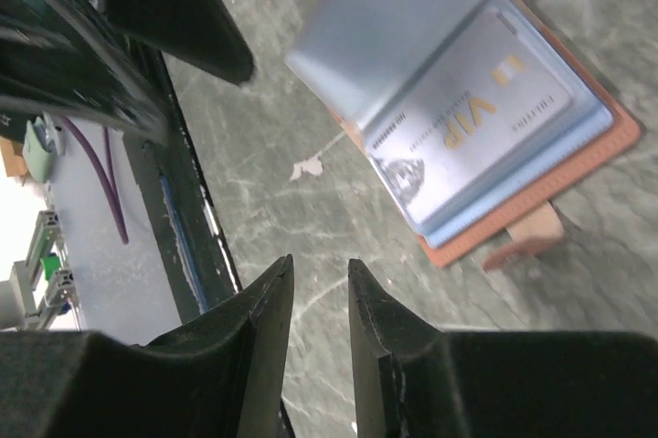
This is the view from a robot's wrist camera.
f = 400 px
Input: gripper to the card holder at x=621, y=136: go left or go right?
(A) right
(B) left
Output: A
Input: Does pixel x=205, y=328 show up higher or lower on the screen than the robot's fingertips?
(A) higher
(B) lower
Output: B
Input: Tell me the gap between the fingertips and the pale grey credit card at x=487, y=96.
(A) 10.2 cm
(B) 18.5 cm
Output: A
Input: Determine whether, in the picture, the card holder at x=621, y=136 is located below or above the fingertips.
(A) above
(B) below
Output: A
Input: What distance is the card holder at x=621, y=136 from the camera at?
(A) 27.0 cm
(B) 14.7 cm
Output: B
